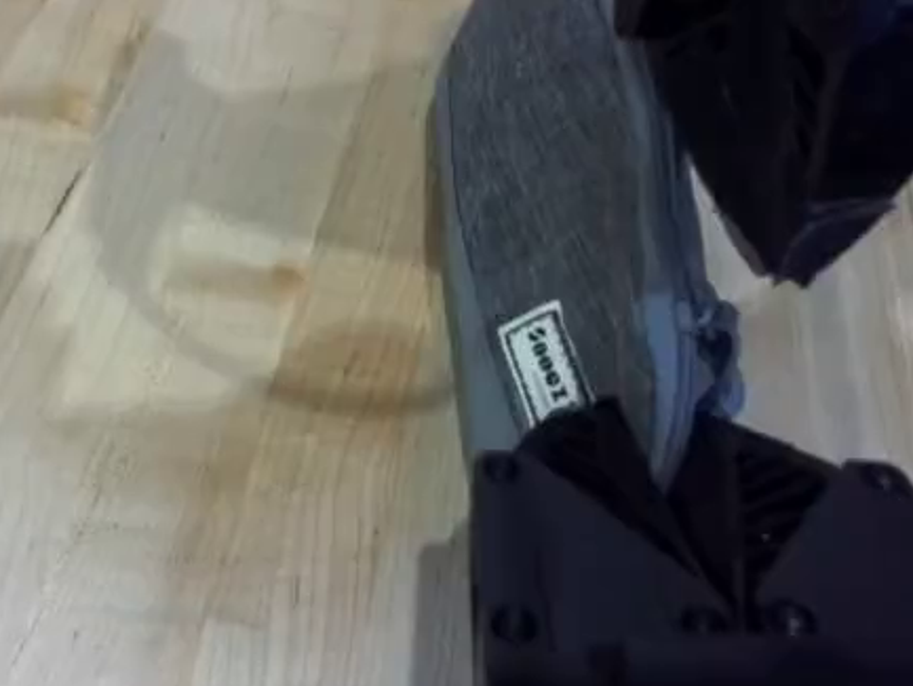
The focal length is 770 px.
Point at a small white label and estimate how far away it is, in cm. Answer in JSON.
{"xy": [538, 347], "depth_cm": 21.9}
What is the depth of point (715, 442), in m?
0.178
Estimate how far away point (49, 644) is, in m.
0.206
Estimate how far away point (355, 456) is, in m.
0.244
